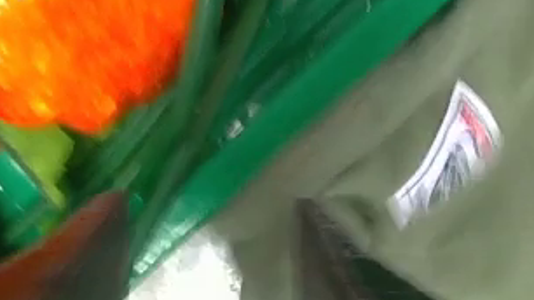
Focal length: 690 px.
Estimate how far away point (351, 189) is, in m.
0.236
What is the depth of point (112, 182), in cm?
21.5
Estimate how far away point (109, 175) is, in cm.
21.7
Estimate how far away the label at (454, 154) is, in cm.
22.5
